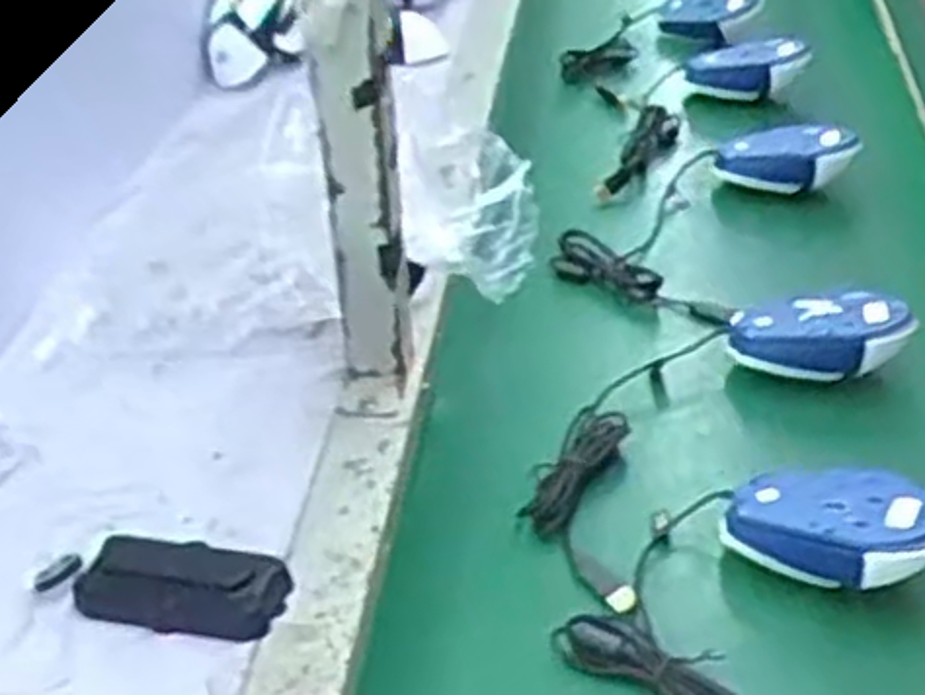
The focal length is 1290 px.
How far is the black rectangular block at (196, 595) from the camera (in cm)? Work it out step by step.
Edges: (74, 581), (285, 605)
Actual size ≈ 11.2 cm
Size in the image = sqrt((285 - 74)^2 + (605 - 581)^2) = 212 px
Depth = focal length * actual size / size in the image = 1290 * 11.2 / 212 = 68.2 cm
